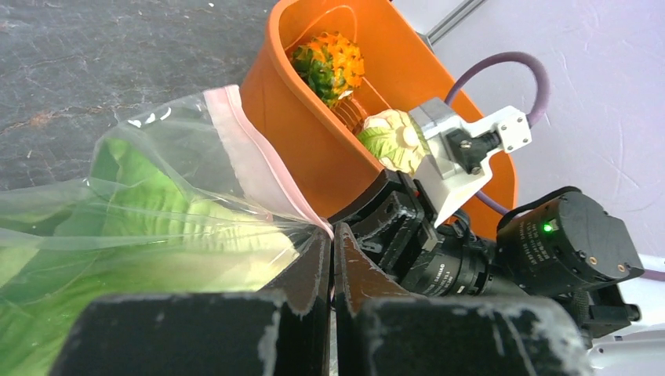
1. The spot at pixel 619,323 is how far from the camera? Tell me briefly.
9.8 in or so.
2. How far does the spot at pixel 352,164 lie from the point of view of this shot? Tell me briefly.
12.9 in or so.
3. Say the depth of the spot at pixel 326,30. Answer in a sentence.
The depth is 19.0 in.
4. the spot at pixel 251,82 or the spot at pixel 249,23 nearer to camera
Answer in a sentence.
The closer one is the spot at pixel 251,82.
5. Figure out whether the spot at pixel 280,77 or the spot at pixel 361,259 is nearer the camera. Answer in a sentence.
Pretty sure it's the spot at pixel 361,259.
